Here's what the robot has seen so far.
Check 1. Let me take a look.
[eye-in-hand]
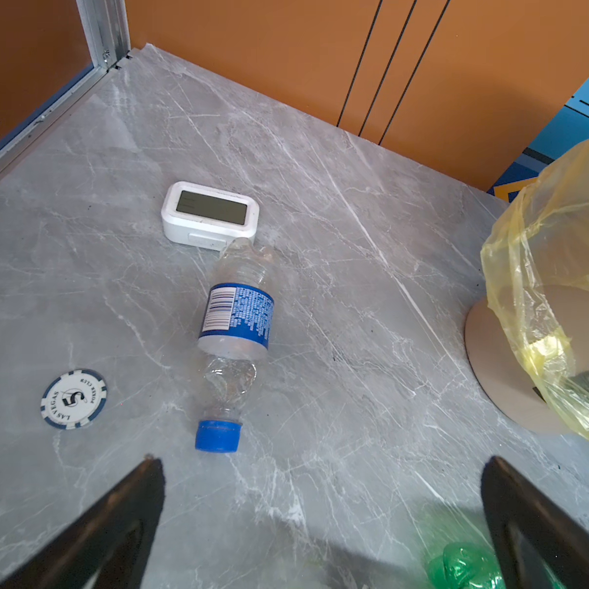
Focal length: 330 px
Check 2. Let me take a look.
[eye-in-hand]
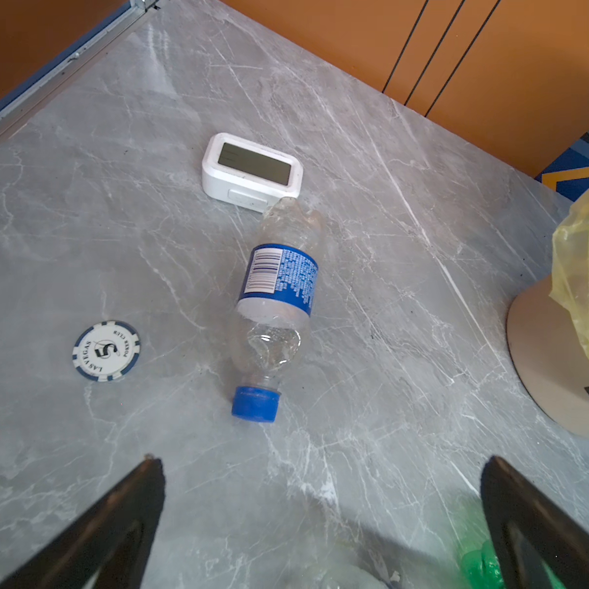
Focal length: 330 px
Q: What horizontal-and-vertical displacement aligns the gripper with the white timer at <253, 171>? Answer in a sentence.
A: Correction is 6.2 centimeters left and 4.2 centimeters up.
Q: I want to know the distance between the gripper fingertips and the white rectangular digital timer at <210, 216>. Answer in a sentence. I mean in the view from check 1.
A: The white rectangular digital timer at <210, 216> is 28.0 centimeters away.
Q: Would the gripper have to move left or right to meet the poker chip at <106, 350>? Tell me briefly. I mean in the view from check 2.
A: Left!
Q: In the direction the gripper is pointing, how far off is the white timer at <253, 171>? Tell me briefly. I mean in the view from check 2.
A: 25.6 centimeters more.
